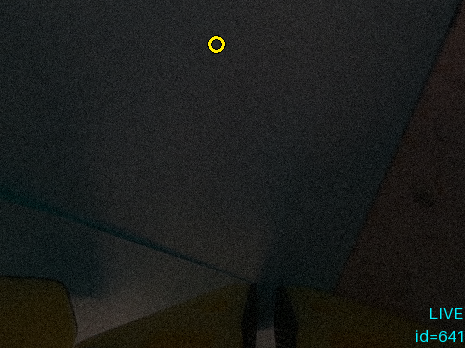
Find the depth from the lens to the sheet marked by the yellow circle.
8.6 cm
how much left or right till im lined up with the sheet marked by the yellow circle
left 1.1 cm
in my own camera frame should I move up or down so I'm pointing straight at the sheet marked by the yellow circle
up
